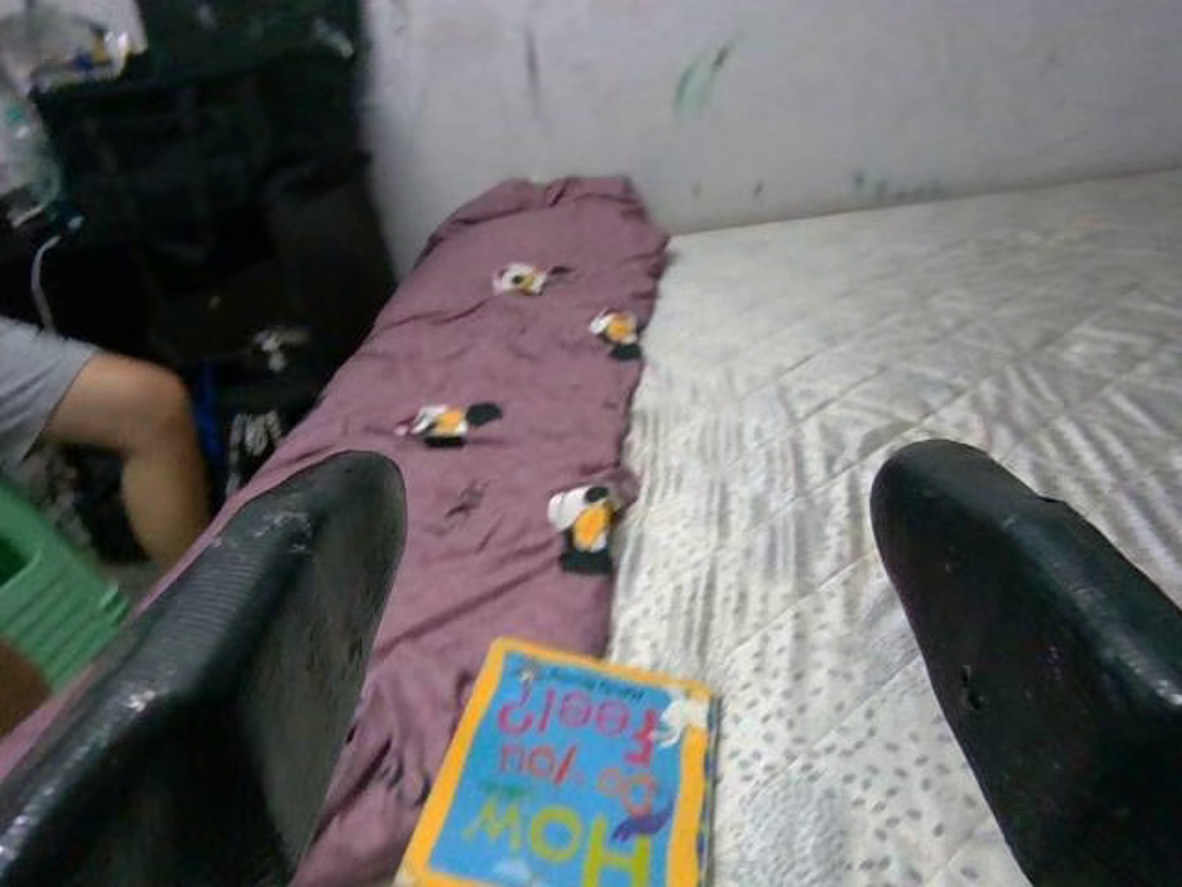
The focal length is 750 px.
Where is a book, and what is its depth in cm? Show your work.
Pixel: (564, 767)
Endpoints: (444, 763), (711, 773)
Span in pixels = sqrt((711 - 444)**2 + (773 - 763)**2) = 267 px
Actual span ~ 16.6 cm
Depth = focal length * actual span / span in pixels = 750 * 16.6 / 267 = 46.6 cm
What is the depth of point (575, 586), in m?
0.620
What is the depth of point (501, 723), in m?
0.486
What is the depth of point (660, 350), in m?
1.022
